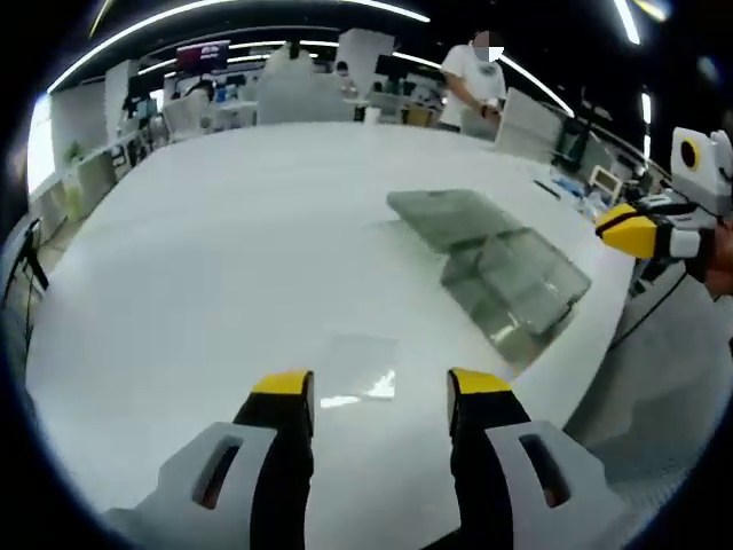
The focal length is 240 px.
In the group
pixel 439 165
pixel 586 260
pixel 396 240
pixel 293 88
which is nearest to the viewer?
pixel 396 240

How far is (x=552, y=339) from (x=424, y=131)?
1145 mm

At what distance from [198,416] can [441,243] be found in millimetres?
254

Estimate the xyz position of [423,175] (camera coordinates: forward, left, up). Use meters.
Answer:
(0.489, -0.098, 0.193)

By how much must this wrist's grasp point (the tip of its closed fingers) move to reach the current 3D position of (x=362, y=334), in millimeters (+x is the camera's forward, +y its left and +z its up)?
(65, 9, -3)

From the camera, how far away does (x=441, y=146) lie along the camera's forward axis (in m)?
0.81

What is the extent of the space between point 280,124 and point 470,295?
1.07m

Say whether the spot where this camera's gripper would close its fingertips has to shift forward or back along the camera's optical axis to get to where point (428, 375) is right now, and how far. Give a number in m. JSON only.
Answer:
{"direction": "forward", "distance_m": 0.043}

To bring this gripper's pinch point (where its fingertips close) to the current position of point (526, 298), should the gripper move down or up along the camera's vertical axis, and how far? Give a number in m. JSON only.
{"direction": "up", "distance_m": 0.024}

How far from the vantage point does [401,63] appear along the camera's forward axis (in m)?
2.85

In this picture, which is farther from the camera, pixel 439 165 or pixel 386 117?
pixel 386 117

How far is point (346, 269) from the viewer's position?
24.2 centimetres

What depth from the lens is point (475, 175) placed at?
57.1 centimetres

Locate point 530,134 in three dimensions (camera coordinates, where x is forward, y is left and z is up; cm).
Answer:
(102.9, -87.1, 74.8)

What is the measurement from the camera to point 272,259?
0.24 meters

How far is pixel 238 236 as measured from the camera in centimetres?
25.9

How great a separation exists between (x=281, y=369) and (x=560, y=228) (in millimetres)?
574

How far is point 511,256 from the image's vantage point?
0.698 ft

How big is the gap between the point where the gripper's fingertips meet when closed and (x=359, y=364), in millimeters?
50

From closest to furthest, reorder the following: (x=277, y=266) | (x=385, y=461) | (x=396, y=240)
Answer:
(x=385, y=461)
(x=277, y=266)
(x=396, y=240)

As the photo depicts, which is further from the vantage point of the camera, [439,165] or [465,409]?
[439,165]

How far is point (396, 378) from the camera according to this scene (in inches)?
6.42

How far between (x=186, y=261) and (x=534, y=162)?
1.61 metres

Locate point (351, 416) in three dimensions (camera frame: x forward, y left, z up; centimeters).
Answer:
(13.7, 1.7, -9.8)

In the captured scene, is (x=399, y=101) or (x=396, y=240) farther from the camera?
(x=399, y=101)

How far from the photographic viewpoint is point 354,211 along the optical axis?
13.10 inches

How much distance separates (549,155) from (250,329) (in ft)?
5.96
